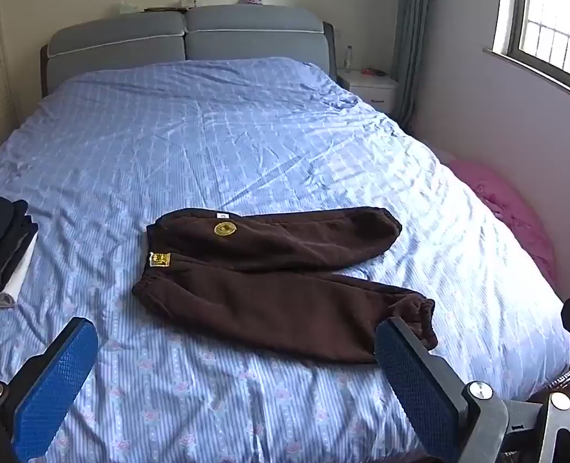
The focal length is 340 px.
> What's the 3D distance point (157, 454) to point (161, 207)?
About 21.8 inches.
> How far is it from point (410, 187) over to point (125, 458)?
About 37.6 inches.
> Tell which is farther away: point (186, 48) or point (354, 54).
Point (354, 54).
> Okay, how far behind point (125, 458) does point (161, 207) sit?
About 15.5 inches.
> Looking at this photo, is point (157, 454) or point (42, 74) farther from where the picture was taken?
Point (42, 74).
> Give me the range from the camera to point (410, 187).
About 37.2 inches.
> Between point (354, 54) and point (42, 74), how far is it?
About 88.6 inches.
